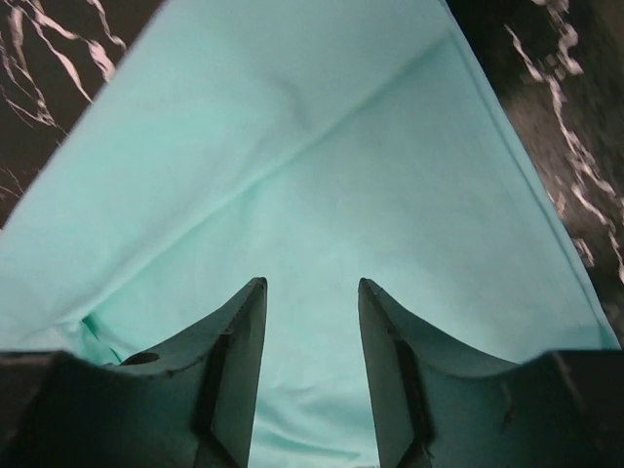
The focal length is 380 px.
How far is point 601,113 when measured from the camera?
162mm

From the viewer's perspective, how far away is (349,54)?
185 millimetres

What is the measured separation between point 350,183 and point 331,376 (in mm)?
148

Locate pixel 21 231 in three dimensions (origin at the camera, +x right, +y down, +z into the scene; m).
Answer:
(-0.257, -0.006, 0.330)

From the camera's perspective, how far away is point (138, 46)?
0.718 ft

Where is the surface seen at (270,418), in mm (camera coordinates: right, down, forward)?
(-38, 150, 316)

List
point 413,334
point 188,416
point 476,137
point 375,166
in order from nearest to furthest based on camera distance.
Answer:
point 188,416, point 413,334, point 476,137, point 375,166

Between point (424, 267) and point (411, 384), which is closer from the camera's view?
point (411, 384)

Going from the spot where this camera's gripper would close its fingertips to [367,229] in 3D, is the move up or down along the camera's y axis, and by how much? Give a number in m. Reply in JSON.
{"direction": "up", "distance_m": 0.024}

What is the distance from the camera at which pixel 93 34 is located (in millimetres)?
226

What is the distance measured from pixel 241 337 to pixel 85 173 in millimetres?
240

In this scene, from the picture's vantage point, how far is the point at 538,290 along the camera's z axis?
0.205m

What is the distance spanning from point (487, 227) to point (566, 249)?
0.128 feet

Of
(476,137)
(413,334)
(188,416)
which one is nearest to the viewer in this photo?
(188,416)

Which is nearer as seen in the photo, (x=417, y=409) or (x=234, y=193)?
(x=417, y=409)

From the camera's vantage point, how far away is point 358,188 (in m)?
0.212

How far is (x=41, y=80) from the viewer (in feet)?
0.831

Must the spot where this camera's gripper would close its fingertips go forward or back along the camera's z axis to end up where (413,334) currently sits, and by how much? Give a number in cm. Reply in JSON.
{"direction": "back", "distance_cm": 5.9}

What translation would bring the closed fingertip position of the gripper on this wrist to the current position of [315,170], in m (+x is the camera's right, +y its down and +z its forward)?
(0.001, -0.058, 0.066)

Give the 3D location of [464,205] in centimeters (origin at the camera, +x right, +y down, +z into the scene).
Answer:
(7.7, -1.7, 19.8)

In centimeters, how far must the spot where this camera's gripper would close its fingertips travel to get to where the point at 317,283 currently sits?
10.0

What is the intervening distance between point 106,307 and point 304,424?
0.650 feet

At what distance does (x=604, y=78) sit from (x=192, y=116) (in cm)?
20.5

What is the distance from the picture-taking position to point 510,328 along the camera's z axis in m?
0.220

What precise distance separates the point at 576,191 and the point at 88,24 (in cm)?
28.3

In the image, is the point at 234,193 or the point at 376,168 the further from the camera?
the point at 234,193

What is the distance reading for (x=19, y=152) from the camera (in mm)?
290
